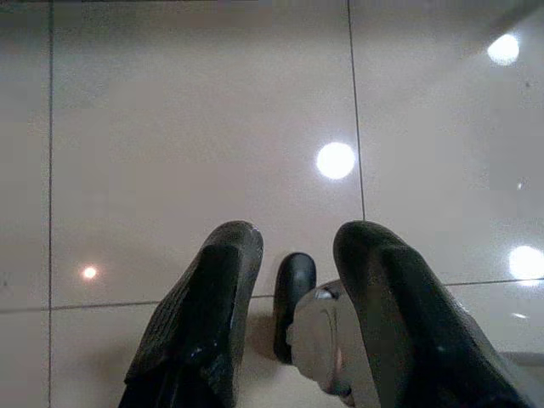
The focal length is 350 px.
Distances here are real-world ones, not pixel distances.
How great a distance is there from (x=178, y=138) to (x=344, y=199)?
32.2 centimetres

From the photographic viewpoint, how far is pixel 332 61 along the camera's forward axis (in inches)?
25.92

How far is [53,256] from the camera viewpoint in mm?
593

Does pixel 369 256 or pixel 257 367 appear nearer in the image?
pixel 369 256

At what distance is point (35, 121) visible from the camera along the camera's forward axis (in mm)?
613

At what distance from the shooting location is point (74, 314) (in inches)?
22.96

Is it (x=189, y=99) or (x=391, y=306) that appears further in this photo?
(x=189, y=99)

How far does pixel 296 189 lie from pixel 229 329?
22.75 inches

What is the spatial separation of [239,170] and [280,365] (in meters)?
0.347

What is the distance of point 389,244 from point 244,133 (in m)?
0.577

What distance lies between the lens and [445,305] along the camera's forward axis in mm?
64

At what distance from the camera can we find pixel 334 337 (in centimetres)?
25.5

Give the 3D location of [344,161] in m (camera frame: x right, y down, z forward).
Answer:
(0.125, -0.081, 0.636)

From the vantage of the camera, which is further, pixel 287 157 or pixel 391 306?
pixel 287 157

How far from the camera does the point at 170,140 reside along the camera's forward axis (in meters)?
0.623

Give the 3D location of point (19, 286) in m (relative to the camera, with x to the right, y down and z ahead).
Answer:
(-0.440, 0.139, 0.591)

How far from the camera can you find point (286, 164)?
63.6cm

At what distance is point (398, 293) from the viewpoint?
6.7 centimetres

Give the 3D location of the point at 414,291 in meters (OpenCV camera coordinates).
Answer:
(0.026, 0.016, 0.066)

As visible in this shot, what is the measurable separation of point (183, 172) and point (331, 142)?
0.275m

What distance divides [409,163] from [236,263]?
640 mm
